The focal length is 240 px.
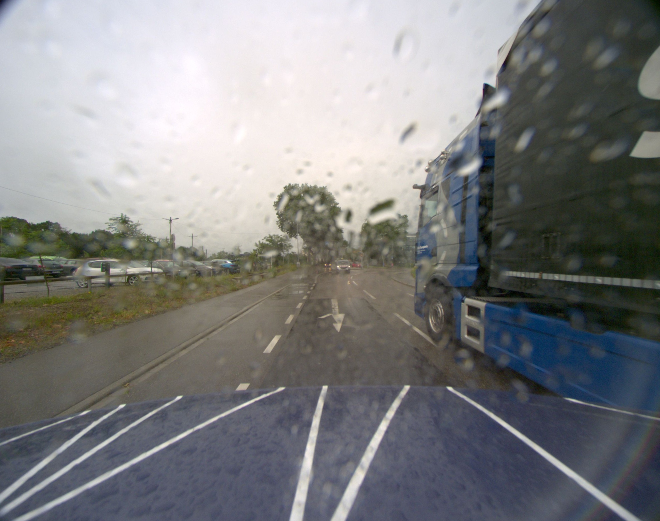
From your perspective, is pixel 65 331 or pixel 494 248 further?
pixel 65 331

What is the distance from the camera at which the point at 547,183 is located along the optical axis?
7.23ft

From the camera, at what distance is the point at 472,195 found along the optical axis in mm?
3478

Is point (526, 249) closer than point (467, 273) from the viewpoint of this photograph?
Yes

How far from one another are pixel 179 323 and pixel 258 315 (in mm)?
2171

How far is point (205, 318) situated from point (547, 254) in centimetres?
751

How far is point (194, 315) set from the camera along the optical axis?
7261 mm

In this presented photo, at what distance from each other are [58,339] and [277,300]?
6693 millimetres

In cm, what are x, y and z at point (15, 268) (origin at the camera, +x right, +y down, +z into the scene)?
(-1980, 53, 1482)

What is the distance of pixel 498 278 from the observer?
2.89 m

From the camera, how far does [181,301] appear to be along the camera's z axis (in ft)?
28.9

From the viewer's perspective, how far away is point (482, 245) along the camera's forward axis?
10.5 ft

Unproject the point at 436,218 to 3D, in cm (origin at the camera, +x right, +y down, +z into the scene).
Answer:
(204, -81, 474)

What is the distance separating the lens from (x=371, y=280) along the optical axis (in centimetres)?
1834

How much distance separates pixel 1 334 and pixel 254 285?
1153cm

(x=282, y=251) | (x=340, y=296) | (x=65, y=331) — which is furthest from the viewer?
(x=282, y=251)

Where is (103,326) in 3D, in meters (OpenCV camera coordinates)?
(-5.29, 1.55, 5.50)

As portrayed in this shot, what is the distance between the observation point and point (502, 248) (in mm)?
2849

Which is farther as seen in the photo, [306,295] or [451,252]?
[306,295]

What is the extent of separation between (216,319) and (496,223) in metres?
6.91

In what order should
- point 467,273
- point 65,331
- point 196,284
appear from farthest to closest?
point 196,284
point 65,331
point 467,273

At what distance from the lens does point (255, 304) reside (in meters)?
9.59

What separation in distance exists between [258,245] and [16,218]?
9490 centimetres
